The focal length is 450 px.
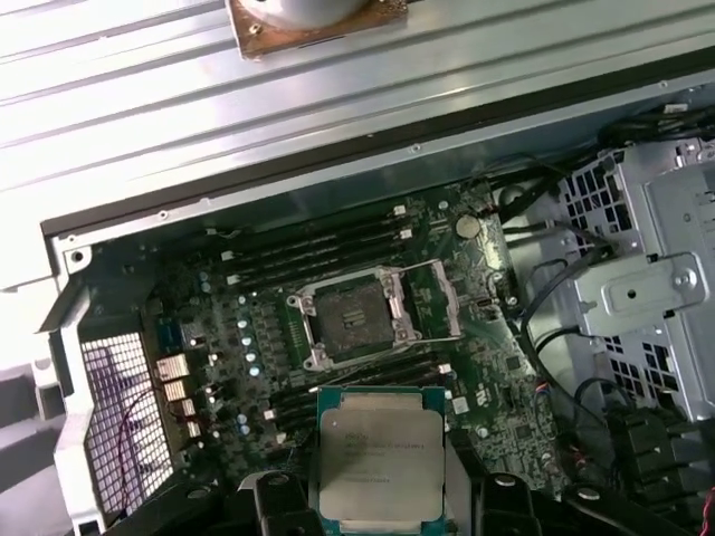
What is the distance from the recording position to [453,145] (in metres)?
0.234

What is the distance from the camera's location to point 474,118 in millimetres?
234

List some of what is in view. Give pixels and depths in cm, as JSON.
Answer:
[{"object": "cpu", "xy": [380, 462], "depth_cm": 15.2}, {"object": "open socket", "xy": [355, 316], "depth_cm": 37.8}]

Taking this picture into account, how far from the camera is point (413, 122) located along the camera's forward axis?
0.233 m

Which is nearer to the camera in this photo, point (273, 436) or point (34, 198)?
point (273, 436)

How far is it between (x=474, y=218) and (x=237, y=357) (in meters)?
0.234

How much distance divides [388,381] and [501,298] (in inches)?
4.71

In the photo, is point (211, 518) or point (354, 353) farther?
point (354, 353)

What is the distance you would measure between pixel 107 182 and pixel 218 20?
18.3cm

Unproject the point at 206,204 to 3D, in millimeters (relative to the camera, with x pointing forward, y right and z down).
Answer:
(233, -78, -36)

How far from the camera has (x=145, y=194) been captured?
232 millimetres

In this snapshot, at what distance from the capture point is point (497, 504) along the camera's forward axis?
100 mm

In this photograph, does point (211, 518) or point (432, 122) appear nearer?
point (211, 518)

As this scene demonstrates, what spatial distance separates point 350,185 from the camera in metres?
0.309

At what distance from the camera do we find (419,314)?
0.381 meters

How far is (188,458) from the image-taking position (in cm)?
35.2

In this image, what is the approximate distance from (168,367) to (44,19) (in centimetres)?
35.1

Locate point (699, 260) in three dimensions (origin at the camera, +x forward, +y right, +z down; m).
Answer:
(0.300, 0.236, -0.008)
